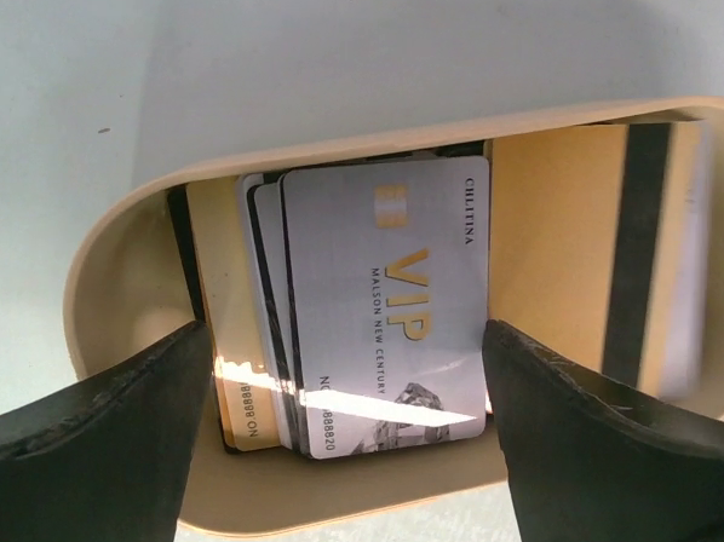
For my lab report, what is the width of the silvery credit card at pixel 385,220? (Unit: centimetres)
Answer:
5.5
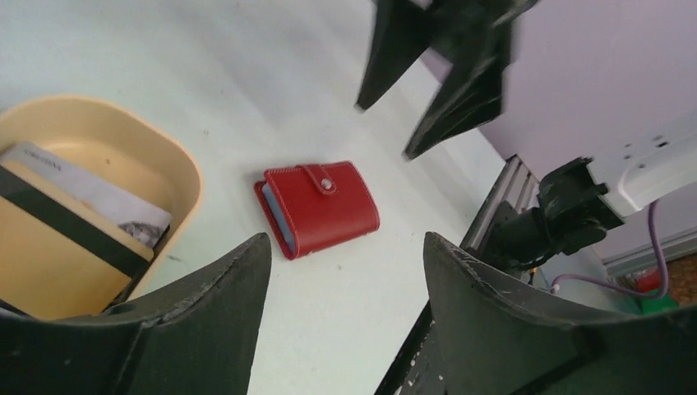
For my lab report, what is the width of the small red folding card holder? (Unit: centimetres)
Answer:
7.5
